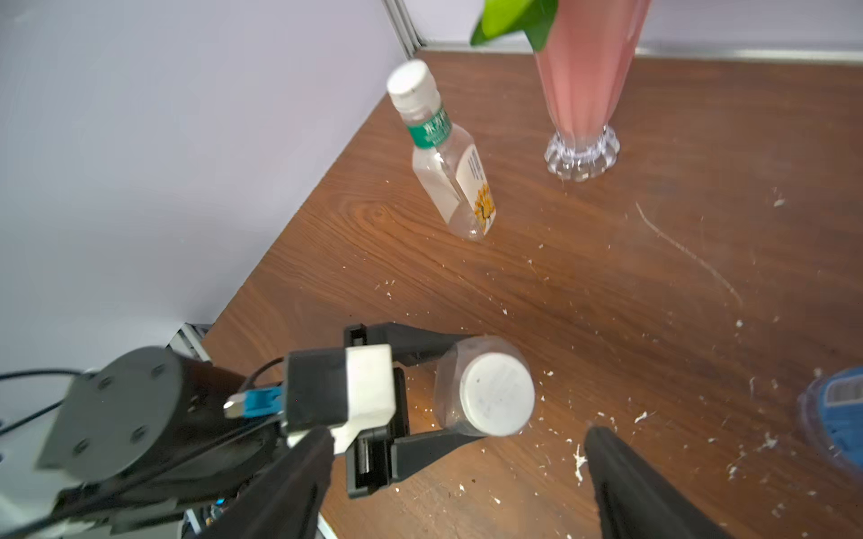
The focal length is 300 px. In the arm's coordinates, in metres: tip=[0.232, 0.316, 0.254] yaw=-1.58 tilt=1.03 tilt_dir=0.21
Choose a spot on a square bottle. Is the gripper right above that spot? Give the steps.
Square bottle: pixel (448, 171)
Going straight down, the gripper lands at: (532, 455)
Error right in the picture ≈ -0.039 m
Error up in the picture ≈ 0.240 m
Picture right, in the arm's axes = (cos(yaw), sin(yaw)) = (cos(-1.58), sin(-1.58)) = (-0.009, -1.000)
Picture up, in the arm's axes = (-sin(yaw), cos(yaw)) = (1.000, -0.009)
Move = error right · picture right + error up · picture up = -0.039 · (-0.009, -1.000) + 0.240 · (1.000, -0.009) = (0.240, 0.037) m
Target = tip + move = (0.232, 0.316) + (0.240, 0.037) = (0.472, 0.353) m
Distance to move = √(0.240² + 0.037²) = 0.243 m
Lined up (within 0.02 m)? 0.243 ≥ 0.02, so no
